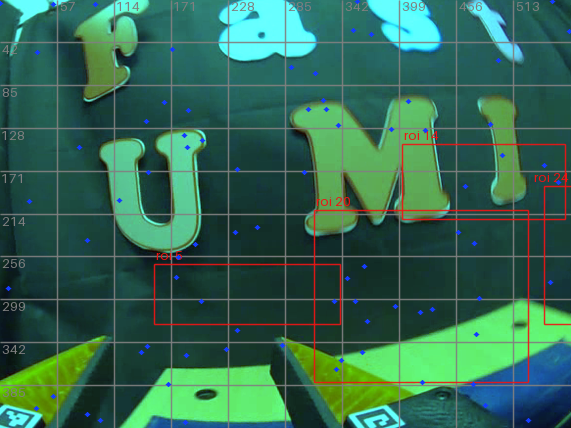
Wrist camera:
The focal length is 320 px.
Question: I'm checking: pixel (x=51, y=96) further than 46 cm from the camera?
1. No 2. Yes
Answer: 2

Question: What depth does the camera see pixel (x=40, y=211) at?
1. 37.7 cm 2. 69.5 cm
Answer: 2

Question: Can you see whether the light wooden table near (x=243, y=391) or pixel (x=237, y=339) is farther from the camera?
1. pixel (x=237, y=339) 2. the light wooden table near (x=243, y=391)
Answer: 1

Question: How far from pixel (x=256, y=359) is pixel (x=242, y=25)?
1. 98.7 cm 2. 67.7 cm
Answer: 1

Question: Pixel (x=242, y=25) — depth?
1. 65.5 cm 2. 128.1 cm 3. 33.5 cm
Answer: 1

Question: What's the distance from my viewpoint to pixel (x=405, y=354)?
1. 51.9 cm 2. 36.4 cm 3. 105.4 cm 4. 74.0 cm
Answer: 4

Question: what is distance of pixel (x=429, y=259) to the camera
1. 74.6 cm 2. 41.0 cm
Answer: 1

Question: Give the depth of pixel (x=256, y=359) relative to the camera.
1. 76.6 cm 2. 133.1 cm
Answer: 1

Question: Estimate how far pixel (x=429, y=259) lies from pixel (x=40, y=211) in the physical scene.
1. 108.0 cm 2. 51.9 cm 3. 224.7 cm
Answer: 1

